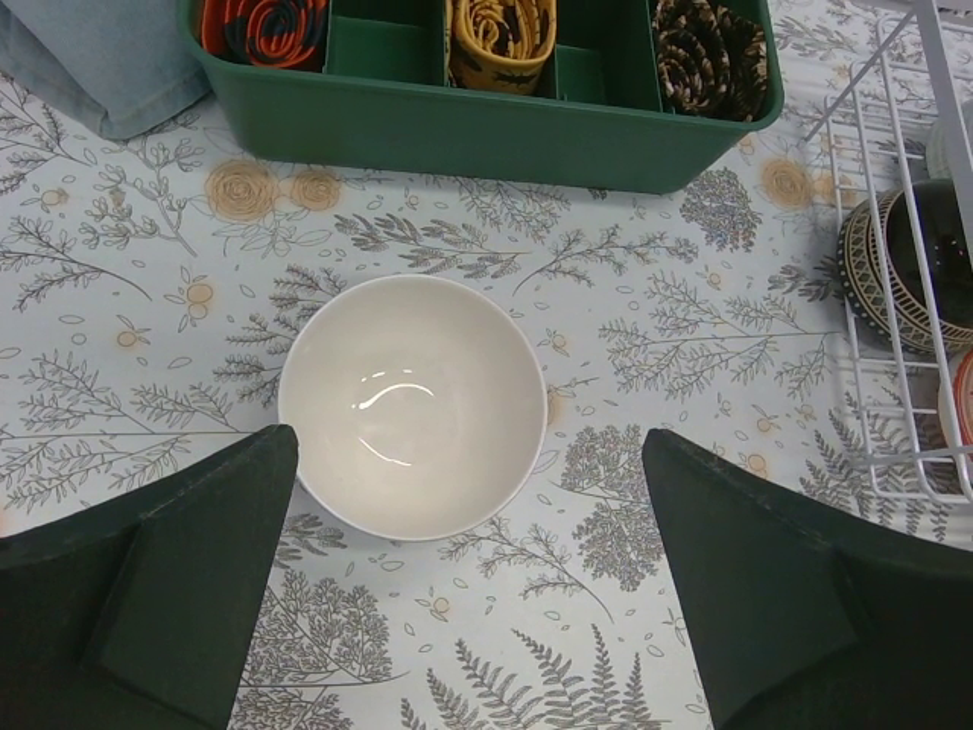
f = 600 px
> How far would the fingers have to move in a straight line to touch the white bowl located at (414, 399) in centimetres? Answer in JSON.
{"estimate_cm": 17.4}
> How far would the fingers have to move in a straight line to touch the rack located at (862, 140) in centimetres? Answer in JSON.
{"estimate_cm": 36.2}
